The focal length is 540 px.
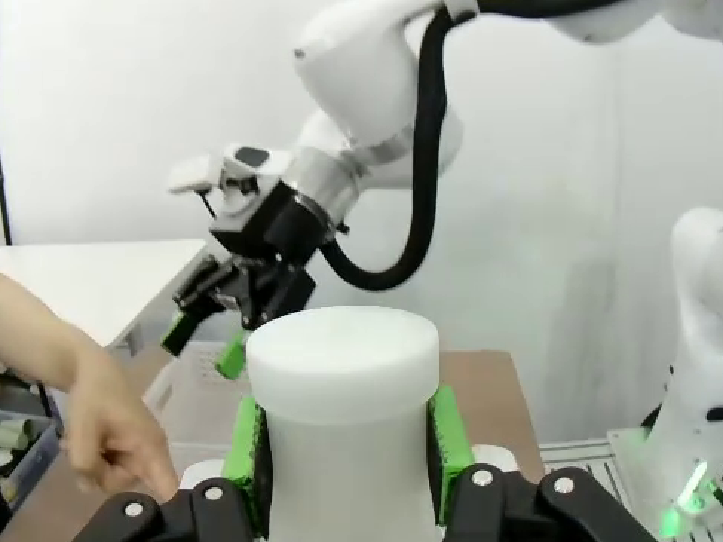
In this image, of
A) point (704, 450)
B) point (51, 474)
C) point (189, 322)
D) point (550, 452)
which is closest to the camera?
point (189, 322)

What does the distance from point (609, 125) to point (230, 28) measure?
0.99 meters

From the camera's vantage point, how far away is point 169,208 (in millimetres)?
1375

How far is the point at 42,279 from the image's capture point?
1086mm

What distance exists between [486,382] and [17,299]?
1.962ft

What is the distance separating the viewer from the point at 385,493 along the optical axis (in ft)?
0.44

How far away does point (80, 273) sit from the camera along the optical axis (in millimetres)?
1110

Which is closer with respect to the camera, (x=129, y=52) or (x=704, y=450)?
(x=704, y=450)

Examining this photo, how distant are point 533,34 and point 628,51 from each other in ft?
0.88

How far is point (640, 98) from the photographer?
1251mm

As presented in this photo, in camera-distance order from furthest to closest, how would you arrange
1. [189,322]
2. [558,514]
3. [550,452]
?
[550,452] → [189,322] → [558,514]

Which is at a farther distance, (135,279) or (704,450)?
(135,279)

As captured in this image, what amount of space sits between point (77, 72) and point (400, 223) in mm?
960

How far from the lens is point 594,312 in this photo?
1.50 metres

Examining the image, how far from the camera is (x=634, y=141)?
1.30 meters

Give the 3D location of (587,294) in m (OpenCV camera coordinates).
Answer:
(0.658, 0.069, 1.477)

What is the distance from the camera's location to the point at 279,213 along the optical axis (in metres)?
0.44

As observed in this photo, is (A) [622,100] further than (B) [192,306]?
Yes

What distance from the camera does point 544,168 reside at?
1.34 m

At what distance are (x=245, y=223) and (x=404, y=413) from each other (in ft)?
1.08

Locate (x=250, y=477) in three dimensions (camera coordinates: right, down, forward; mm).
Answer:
(-24, 45, 111)

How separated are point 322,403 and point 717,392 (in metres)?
0.70

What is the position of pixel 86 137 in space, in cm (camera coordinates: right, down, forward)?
(-74.4, -36.6, 130.5)
